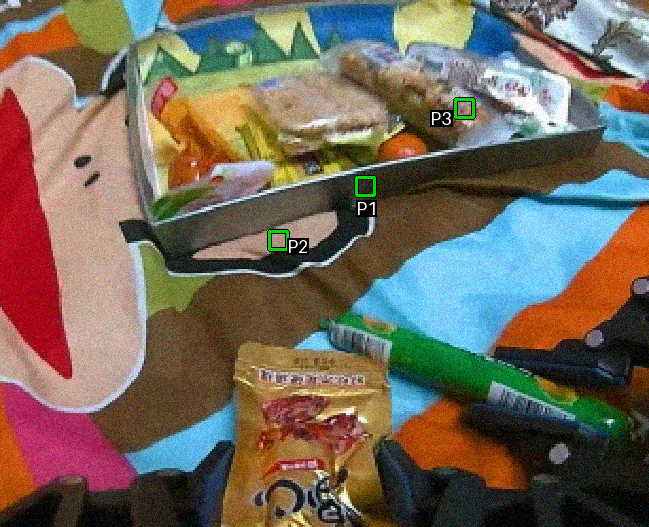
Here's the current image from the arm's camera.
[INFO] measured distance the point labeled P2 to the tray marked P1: 61 millimeters
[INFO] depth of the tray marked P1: 271 millimeters
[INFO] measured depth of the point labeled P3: 286 millimeters
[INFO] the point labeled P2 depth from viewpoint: 258 millimeters
